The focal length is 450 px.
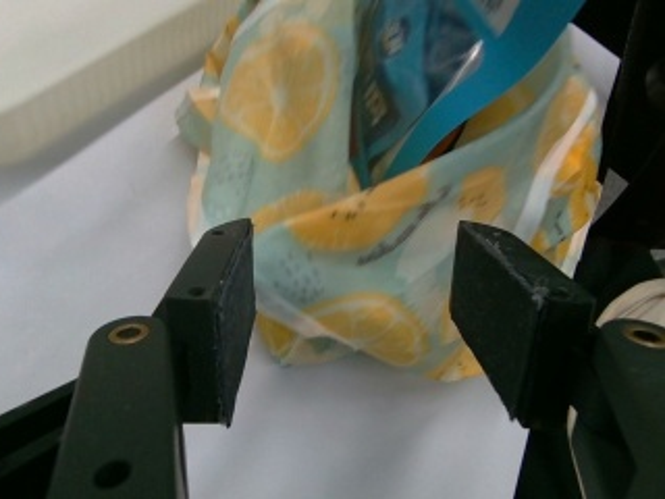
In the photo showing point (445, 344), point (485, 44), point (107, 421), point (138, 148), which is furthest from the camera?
point (138, 148)

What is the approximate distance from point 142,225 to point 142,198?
0.015 metres

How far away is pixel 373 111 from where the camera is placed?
162mm

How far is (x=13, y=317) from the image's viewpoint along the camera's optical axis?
17.1cm

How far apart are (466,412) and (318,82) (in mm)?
170

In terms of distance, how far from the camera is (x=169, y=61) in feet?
0.828

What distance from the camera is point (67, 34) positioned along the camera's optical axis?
245mm

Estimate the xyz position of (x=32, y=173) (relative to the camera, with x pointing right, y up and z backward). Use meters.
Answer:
(-0.140, 0.035, -0.202)

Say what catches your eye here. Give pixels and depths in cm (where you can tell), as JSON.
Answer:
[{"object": "tray", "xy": [57, 63]}, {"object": "bag", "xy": [368, 250], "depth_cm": 15.5}]

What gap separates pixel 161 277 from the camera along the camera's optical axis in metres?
0.202

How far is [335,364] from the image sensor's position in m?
0.213

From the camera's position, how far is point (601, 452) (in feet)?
0.218

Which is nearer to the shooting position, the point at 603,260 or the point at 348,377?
the point at 348,377

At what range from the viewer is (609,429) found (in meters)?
0.067

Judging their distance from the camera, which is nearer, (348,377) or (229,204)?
(229,204)

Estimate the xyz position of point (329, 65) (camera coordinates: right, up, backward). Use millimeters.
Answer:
(-1, 67, -164)

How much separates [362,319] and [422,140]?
0.063 m

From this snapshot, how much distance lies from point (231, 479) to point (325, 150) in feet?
0.431
